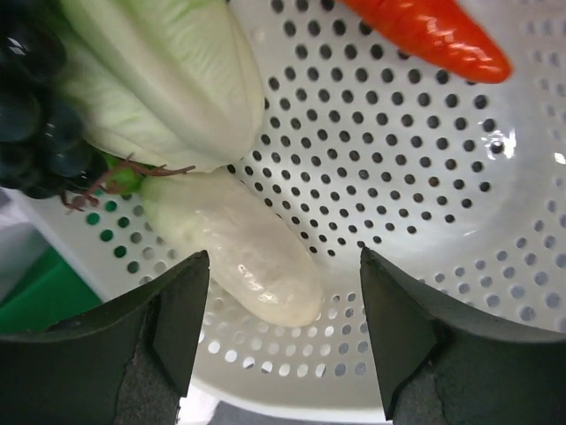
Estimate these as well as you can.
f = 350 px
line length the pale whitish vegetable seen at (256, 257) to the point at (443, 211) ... 10.4 centimeters
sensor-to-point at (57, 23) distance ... 10.5 centimeters
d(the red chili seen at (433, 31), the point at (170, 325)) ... 12.7 centimeters
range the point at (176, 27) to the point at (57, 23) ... 3.5 centimeters
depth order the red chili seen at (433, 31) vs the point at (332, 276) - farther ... the point at (332, 276)
